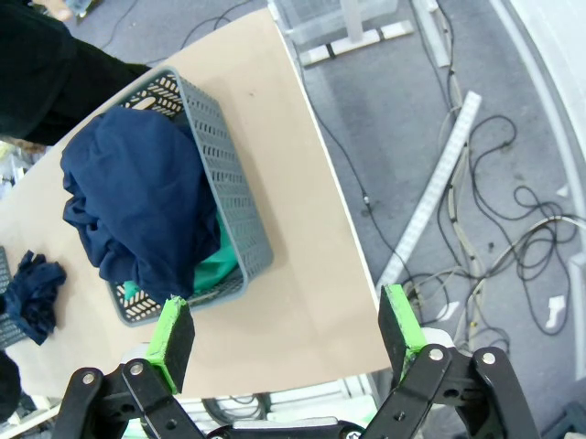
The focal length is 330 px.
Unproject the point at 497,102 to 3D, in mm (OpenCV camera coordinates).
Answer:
(846, -513, 1133)

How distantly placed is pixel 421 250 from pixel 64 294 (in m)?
1.233

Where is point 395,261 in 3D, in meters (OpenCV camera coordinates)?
(0.415, 0.139, 1.311)

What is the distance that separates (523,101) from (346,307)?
4.151 feet

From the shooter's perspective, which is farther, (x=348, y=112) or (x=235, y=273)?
(x=348, y=112)

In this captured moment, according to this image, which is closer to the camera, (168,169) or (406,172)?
(168,169)

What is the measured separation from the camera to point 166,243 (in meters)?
0.324

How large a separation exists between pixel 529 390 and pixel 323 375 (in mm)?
1393

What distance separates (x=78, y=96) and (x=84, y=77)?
0.050 meters

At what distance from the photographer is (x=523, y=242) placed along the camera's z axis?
1.155m

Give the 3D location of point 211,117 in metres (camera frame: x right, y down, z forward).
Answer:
(-0.110, -0.149, 0.430)

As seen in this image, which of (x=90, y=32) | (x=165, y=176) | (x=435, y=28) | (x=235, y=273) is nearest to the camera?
(x=165, y=176)

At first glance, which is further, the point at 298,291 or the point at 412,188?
the point at 412,188

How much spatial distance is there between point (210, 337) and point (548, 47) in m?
1.528

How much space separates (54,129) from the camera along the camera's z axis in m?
0.697

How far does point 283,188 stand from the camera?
47.5 cm

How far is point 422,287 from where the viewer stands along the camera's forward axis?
1294 mm

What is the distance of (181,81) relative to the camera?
36.7cm

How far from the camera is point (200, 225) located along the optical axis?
1.240ft

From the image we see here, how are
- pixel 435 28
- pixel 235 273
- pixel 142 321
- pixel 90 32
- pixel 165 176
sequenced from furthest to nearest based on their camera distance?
pixel 90 32 → pixel 435 28 → pixel 235 273 → pixel 142 321 → pixel 165 176

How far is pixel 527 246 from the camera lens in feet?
3.773

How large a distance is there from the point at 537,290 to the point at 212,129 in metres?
1.420

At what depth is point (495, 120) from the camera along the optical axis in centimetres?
114.5
